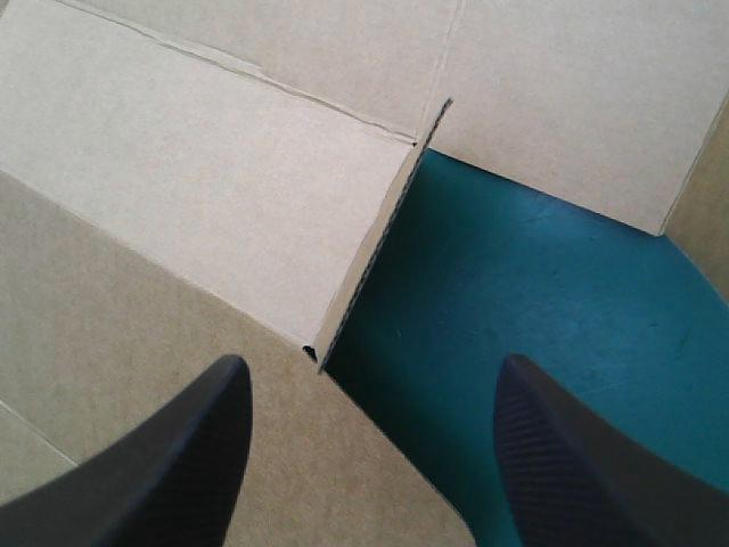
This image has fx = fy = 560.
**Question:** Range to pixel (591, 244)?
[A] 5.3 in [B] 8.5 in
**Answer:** [B]

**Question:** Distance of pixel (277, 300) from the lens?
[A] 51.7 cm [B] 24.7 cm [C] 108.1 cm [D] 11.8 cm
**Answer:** [B]

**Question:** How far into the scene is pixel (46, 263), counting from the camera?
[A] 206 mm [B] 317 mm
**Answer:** [B]

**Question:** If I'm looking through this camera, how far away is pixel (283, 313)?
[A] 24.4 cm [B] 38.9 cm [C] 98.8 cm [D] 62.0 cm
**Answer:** [A]

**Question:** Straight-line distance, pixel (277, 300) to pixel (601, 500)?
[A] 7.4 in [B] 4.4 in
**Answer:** [A]

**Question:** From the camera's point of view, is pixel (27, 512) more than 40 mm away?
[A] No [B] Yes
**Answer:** [B]

